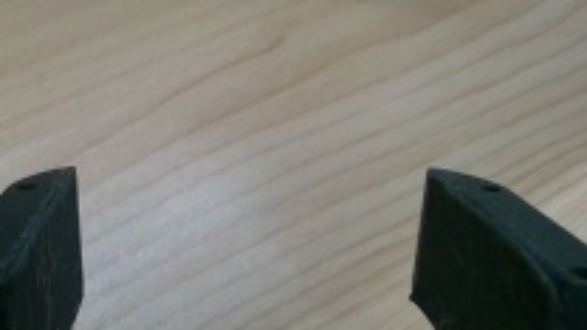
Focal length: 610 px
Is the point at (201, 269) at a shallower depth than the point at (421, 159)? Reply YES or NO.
YES.
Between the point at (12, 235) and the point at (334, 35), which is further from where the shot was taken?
The point at (334, 35).
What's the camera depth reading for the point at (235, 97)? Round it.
About 18 centimetres.
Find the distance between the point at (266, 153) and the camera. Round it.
About 17 centimetres.
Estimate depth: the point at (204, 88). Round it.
About 18 centimetres.
